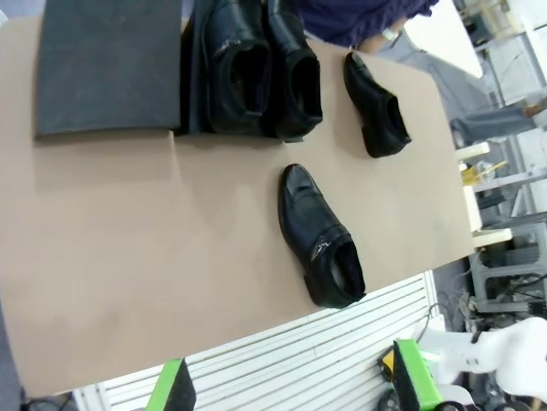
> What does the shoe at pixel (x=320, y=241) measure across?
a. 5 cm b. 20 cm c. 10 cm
c. 10 cm
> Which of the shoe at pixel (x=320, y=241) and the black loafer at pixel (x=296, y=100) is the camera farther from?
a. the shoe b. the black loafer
a. the shoe
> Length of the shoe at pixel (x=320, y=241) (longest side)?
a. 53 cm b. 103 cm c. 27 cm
c. 27 cm
